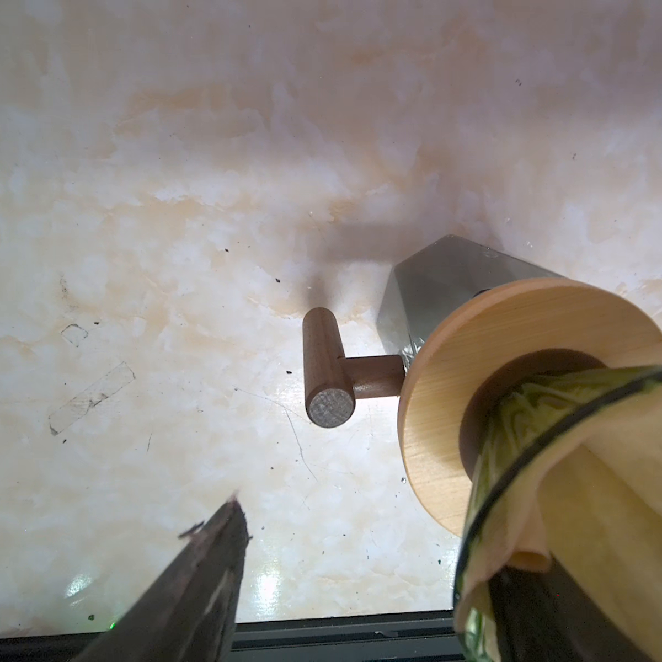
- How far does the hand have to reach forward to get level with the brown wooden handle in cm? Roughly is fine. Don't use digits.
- five centimetres
